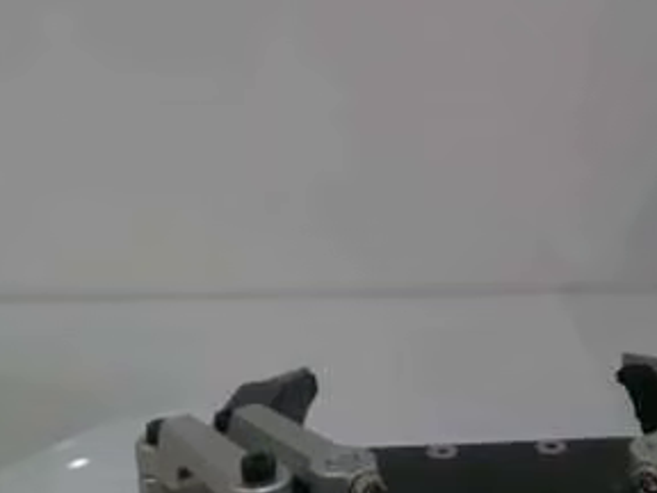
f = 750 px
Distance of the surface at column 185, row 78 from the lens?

24.4 inches or so.

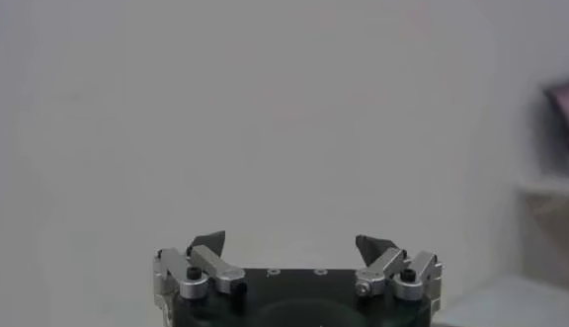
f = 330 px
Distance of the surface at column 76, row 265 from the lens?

19.0 inches or so.

